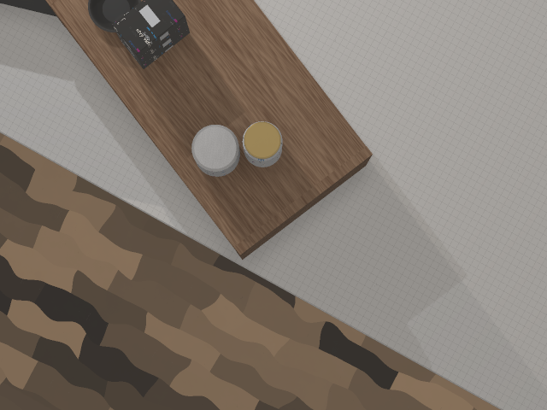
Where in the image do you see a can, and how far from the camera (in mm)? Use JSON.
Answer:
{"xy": [215, 150], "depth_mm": 2969}

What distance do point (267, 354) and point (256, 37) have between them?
123.1 cm

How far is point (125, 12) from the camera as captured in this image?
3.090 m

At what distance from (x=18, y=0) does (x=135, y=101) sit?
31.4 cm

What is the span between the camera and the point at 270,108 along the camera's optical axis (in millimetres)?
3084

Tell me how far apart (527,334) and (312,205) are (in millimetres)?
436

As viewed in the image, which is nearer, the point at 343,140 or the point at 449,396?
the point at 343,140

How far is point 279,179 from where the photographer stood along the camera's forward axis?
3.077 metres

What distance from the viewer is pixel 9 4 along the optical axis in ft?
10.872

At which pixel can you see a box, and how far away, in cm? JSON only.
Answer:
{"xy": [151, 29], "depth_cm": 291.9}

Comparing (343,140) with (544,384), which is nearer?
(343,140)

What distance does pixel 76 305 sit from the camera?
4173 mm

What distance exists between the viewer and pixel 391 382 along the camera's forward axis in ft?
13.658

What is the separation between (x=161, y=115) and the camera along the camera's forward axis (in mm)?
3083

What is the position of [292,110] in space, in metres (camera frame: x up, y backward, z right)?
(0.153, -3.084, 0.031)

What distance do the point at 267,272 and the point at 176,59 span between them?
43.4cm

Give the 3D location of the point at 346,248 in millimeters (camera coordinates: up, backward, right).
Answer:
(-75, -3298, 127)

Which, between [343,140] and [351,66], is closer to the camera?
[343,140]

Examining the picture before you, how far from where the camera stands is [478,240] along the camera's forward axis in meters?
3.299
